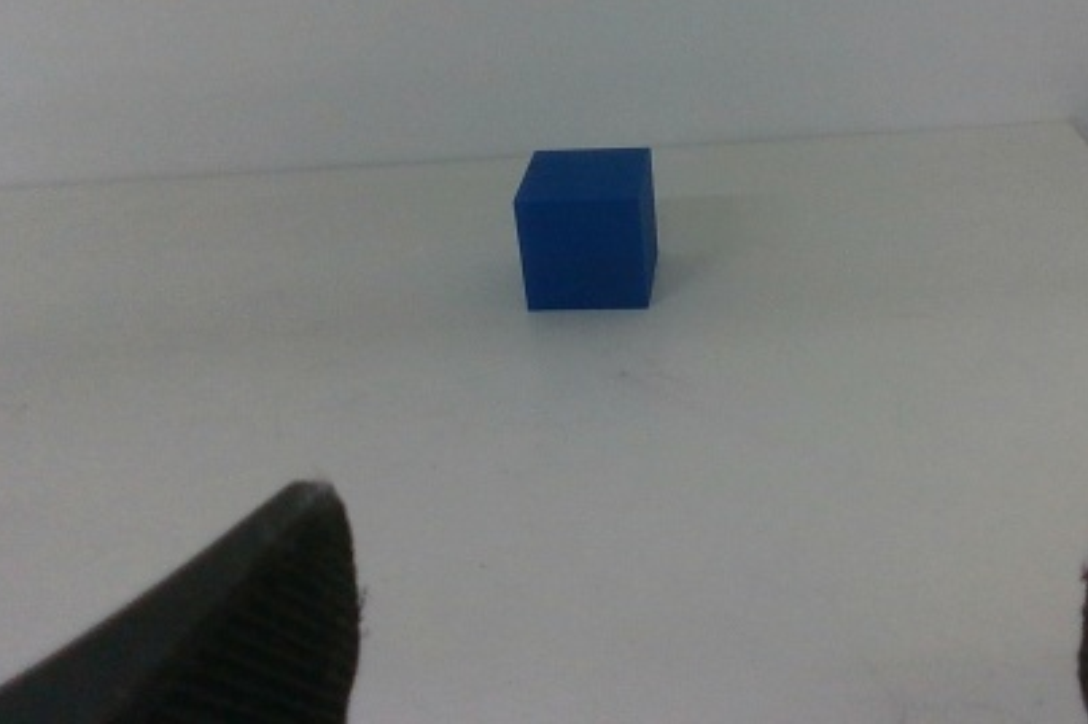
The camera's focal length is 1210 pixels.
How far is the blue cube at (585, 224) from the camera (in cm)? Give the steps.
Physical size ≈ 6.7 cm
Edge pixels: (584, 152), (588, 308)
Size in pixels = √((588 − 584)² + (308 − 152)²) = 156 px
Distance = focal length × physical size ÷ size in pixels = 1210 × 6.7 ÷ 156 = 52.0 cm
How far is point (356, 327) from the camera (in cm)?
50.3
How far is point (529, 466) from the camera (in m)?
0.405
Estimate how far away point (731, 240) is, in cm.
55.0
